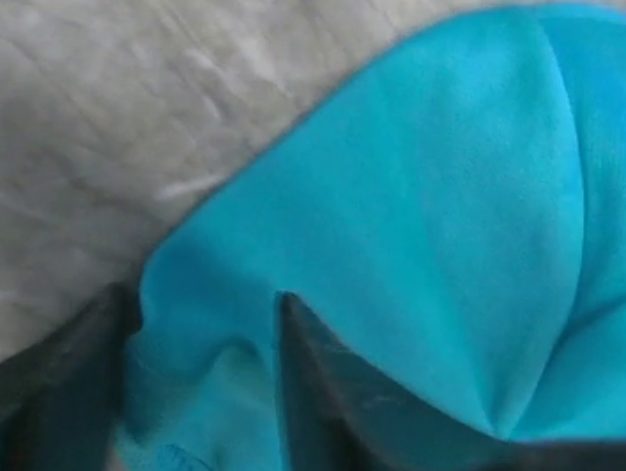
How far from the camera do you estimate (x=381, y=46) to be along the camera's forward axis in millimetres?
158

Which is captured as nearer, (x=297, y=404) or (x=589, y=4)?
(x=297, y=404)

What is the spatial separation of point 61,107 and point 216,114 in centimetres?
3.2

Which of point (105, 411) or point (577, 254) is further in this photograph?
point (577, 254)

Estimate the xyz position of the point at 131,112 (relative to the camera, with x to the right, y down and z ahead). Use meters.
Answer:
(-0.037, -0.025, 0.137)

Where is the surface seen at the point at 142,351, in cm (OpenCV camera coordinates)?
(-3.7, 2.5, 14.8)

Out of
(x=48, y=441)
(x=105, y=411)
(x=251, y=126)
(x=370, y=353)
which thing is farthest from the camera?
(x=370, y=353)

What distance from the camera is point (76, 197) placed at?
137 mm

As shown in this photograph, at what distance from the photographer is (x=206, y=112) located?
144mm

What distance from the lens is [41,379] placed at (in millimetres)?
90

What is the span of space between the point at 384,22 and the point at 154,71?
0.054 m

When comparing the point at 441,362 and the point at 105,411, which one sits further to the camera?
the point at 441,362

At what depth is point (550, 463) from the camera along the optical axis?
3.5cm

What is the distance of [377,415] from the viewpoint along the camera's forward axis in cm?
8.4

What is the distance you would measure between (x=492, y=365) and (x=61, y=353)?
4.56 inches

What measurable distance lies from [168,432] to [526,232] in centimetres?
9.6

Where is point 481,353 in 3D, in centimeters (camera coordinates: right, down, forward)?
(4.1, 2.9, 17.9)

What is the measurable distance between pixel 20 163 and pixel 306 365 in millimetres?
70

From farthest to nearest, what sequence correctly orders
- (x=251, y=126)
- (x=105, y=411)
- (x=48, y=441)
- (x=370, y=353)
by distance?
(x=370, y=353)
(x=251, y=126)
(x=105, y=411)
(x=48, y=441)

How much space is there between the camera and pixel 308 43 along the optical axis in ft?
0.490

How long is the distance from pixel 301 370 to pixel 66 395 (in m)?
0.034

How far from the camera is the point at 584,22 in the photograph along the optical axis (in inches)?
6.76

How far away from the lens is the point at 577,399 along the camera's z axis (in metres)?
0.184
